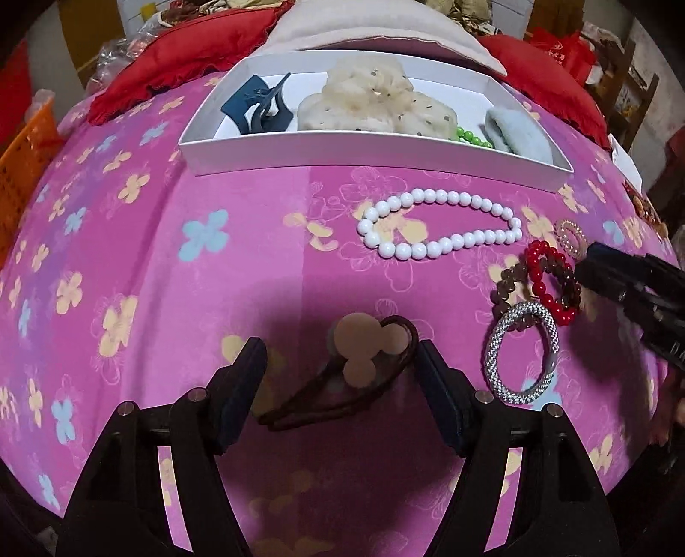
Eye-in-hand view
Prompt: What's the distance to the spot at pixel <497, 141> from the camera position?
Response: The spot at pixel <497, 141> sits about 19cm away.

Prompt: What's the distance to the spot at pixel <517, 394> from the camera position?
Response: The spot at pixel <517, 394> sits about 11cm away.

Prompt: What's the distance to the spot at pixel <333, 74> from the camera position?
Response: The spot at pixel <333, 74> sits about 18cm away.

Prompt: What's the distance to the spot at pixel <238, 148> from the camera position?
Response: The spot at pixel <238, 148> sits about 16cm away.

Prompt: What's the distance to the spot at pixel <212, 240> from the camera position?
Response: The spot at pixel <212, 240> sits about 15cm away.

